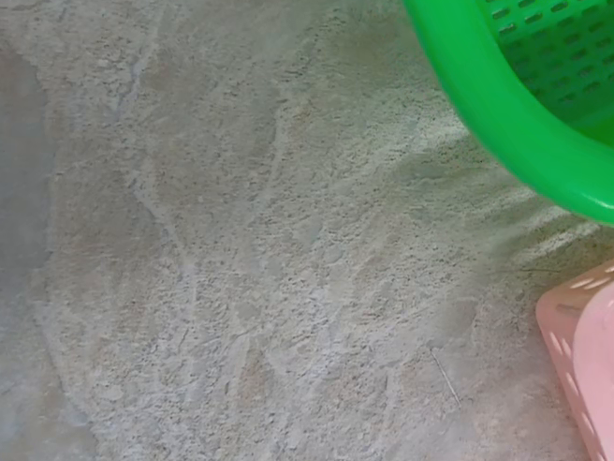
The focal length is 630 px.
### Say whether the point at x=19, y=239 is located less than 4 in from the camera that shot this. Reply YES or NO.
NO

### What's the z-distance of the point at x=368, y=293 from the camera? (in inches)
9.2 in

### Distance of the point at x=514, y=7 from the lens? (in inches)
9.0 in

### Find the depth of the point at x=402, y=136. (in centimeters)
23.4 cm

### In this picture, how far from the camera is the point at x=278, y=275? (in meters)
0.237 m

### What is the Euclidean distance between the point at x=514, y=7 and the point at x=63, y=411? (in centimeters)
20.4 cm

